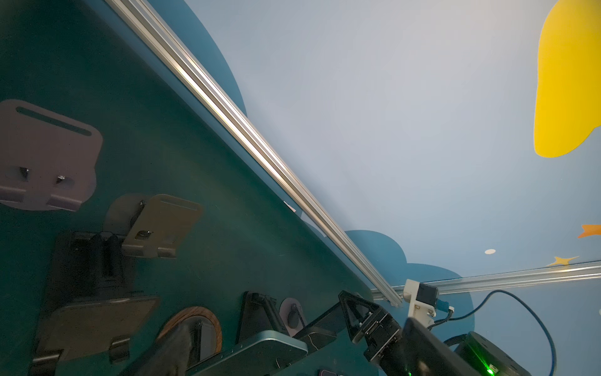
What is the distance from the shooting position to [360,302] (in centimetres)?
33.1

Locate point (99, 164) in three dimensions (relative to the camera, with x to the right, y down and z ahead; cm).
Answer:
(-24.9, -5.3, 26.5)

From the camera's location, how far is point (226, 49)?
332 mm

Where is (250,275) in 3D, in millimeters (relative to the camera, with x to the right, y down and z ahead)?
(-87, 120, 401)

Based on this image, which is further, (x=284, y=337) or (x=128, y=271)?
(x=128, y=271)

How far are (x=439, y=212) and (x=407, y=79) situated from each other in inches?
12.76

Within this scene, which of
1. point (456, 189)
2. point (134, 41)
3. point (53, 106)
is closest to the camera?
point (53, 106)

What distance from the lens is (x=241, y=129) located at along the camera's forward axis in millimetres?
376

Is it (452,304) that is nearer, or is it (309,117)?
(309,117)

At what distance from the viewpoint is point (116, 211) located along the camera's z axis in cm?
26.5

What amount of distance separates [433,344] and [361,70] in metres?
0.351

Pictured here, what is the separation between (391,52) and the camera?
300 mm

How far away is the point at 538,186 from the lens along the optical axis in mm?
418

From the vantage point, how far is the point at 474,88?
0.315 m

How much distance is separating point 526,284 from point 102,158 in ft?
3.448

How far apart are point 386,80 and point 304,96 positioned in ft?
0.432

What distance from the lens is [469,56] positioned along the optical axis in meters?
0.290

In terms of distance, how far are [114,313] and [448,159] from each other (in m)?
0.532

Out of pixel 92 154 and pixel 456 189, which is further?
pixel 456 189

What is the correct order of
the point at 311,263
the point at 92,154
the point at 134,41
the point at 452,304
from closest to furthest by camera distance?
the point at 92,154 → the point at 134,41 → the point at 311,263 → the point at 452,304

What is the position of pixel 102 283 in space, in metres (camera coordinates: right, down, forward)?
(-0.172, 0.062, 0.185)

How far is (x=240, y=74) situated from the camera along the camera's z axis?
0.355 m

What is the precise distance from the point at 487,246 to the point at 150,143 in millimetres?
813
